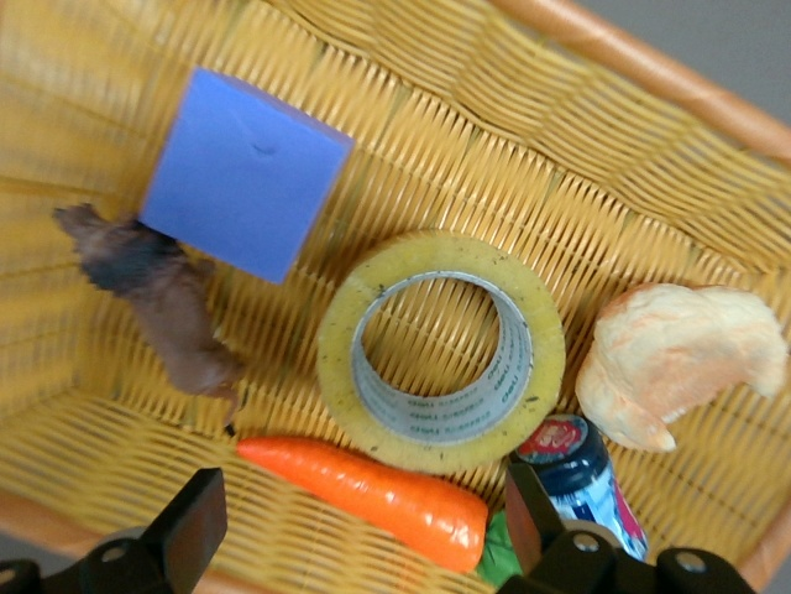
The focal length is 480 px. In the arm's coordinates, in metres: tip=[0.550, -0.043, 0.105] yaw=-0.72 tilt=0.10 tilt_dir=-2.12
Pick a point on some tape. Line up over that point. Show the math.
Tape: pixel (441, 348)
Spot straight below the gripper: (371, 402)
Error right in the picture ≈ 0.036 m
Error up in the picture ≈ 0.013 m
Picture right, in the arm's axes = (cos(yaw), sin(yaw)) = (cos(-0.72), sin(-0.72)) = (0.752, -0.659)
Picture up, in the arm's axes = (-sin(yaw), cos(yaw)) = (0.659, 0.752)
Move = error right * picture right + error up * picture up = 0.036 * (0.752, -0.659) + 0.013 * (0.659, 0.752) = (0.036, -0.014) m
Goal = tip + move = (0.550, -0.043) + (0.036, -0.014) = (0.586, -0.057) m
Distance to move = sqrt(0.036^2 + (-0.014)^2) = 0.039 m
Lined up to begin with (within 0.02 m)? 0.039 >= 0.02, so no
